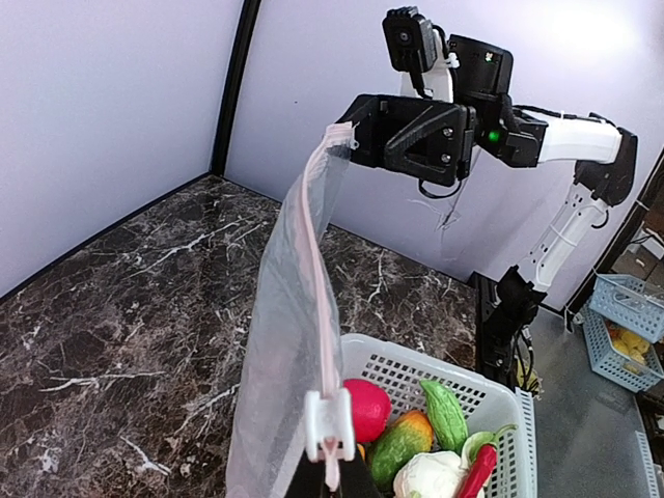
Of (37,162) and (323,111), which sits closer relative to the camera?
(37,162)

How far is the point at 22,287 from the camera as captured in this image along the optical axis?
1.366ft

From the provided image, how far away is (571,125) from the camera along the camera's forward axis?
1.173ft

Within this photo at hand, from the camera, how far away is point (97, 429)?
1.025 feet

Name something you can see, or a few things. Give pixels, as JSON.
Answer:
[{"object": "white slider", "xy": [331, 422]}]

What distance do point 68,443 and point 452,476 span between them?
417 mm

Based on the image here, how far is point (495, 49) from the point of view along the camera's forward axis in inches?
10.95

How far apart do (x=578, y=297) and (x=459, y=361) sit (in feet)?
1.503

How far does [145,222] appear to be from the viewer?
0.638m

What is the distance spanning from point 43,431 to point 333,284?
52.0 cm

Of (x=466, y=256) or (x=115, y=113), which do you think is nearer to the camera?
(x=115, y=113)

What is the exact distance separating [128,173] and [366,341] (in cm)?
54.5

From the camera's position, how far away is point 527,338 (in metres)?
0.621

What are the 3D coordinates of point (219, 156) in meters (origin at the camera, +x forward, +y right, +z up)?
(0.898, -0.276, 0.251)

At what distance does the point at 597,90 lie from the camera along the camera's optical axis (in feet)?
1.754

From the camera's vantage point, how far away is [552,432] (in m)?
0.471

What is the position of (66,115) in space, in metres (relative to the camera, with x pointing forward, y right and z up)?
(0.419, -0.391, 0.206)

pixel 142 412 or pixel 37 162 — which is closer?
pixel 142 412
